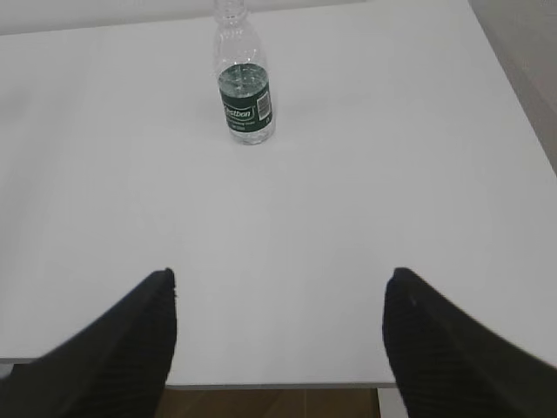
From this vantage point, how far off is the bottle at pixel (x=244, y=80) in centimetres? -> 45.5
What's the depth of the surface at (x=408, y=98) in this frame in centimetres? -> 55.5
depth from camera for the surface at (x=137, y=198)
Give it in centimetres. -> 48.8
